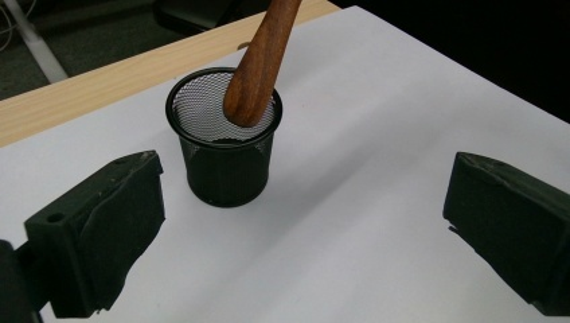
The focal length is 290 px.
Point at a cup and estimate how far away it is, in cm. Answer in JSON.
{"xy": [226, 150], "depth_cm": 20.9}
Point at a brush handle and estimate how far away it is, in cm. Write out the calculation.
Pixel: (252, 84)
Edges: (245, 55), (279, 66)
Size in pixels = √((279 − 245)² + (66 − 55)²) = 36 px
Actual size ≈ 2.2 cm
Depth = focal length × actual size ÷ size in pixels = 290 × 2.2 ÷ 36 = 17.7 cm
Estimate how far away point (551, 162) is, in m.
0.38
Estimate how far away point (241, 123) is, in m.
0.20
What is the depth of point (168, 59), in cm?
43.3
